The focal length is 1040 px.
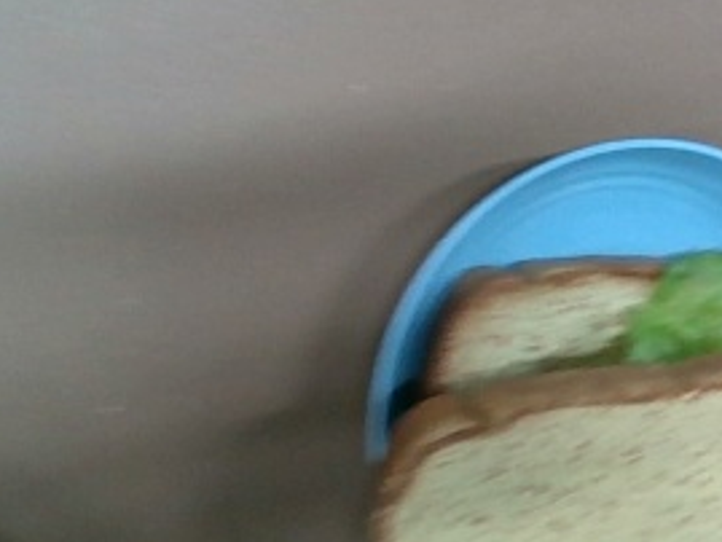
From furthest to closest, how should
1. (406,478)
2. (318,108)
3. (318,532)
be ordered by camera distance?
(318,532) → (318,108) → (406,478)

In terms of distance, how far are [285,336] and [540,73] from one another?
132 millimetres

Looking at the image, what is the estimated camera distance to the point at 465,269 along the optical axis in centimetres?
37.8

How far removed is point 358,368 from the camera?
0.386 meters

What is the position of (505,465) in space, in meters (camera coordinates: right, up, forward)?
(0.047, -0.063, 0.341)

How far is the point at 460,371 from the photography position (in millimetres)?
374

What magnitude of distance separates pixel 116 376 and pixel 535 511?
146 millimetres

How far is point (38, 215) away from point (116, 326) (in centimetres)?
4.3

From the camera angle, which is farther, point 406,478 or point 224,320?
point 224,320

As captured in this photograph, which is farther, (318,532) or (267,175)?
(318,532)

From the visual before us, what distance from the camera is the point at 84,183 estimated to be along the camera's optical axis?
0.355 m

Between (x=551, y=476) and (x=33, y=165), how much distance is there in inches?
7.61

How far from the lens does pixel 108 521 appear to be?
0.379 meters

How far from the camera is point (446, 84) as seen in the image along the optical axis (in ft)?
1.217

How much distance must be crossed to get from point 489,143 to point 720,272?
10.3 cm

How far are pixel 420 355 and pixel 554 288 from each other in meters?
0.054

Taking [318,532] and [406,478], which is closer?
[406,478]

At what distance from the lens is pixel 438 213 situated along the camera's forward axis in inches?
14.96

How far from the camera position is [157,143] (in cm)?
35.6

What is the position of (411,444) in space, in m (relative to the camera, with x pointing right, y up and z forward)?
(0.017, -0.055, 0.340)

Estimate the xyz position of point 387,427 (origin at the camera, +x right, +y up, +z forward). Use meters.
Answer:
(0.010, -0.054, 0.373)

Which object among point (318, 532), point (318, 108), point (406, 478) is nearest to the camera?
point (406, 478)

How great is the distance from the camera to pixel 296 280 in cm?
37.4
